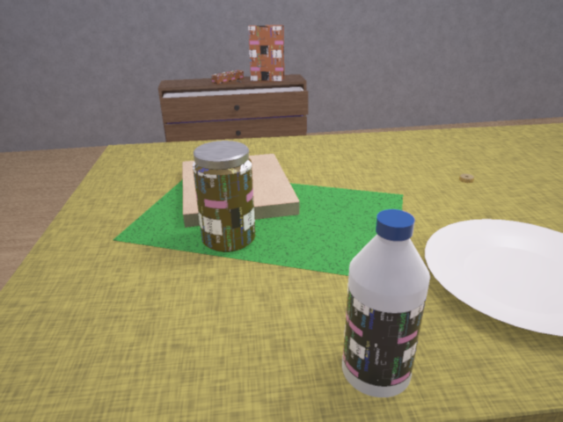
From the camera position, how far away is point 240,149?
57.5 cm

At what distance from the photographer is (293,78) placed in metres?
2.313

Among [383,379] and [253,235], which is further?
[253,235]

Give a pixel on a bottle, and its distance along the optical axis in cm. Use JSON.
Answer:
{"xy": [384, 309], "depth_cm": 35.0}

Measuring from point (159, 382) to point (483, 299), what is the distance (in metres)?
0.374

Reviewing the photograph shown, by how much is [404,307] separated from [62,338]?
370 millimetres

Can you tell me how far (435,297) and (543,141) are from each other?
70.5 cm

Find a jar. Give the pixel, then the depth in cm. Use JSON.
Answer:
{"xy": [224, 195], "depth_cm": 56.6}

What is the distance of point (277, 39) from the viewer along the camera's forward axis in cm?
216.8

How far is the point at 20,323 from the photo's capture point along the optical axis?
0.494 metres

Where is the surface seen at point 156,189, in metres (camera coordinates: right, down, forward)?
(-0.237, -0.041, 0.807)

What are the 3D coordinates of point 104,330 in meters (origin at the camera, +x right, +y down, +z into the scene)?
(-0.201, 0.135, 0.483)

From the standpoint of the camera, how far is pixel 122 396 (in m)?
0.406

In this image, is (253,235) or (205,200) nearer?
(205,200)

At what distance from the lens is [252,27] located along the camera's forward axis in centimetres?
215.5

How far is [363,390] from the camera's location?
1.321 feet

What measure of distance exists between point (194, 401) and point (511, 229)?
506mm

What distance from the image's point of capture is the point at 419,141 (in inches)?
40.05

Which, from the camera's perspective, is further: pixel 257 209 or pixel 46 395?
pixel 257 209
